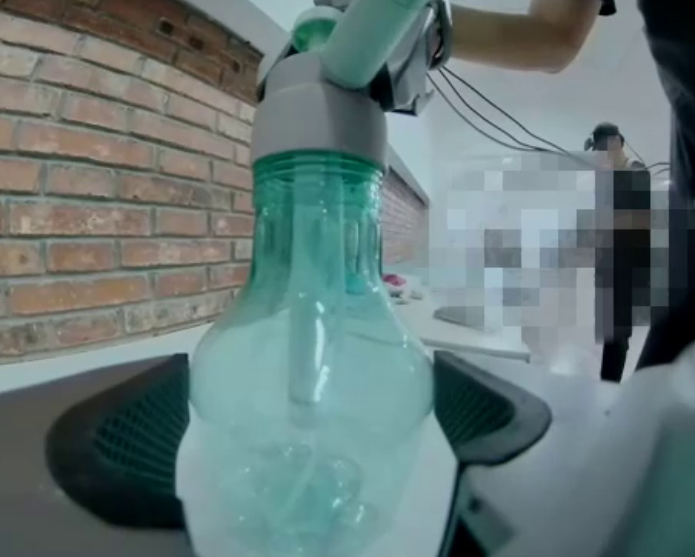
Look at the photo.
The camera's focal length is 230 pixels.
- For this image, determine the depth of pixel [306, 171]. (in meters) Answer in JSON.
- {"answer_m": 0.079}
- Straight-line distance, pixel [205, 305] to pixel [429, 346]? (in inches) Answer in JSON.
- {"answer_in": 18.5}
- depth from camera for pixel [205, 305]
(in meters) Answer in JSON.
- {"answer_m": 0.439}
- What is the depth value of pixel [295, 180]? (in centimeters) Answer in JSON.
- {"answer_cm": 8.2}
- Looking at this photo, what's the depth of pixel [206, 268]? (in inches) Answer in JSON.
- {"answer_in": 17.0}
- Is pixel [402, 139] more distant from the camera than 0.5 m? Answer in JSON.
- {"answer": true}
